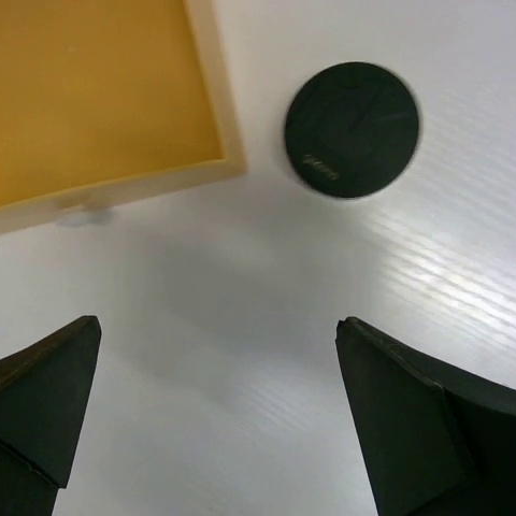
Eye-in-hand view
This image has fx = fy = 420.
Q1. open gripper how much for the black round compact, in cm?
A1. 6.1 centimeters

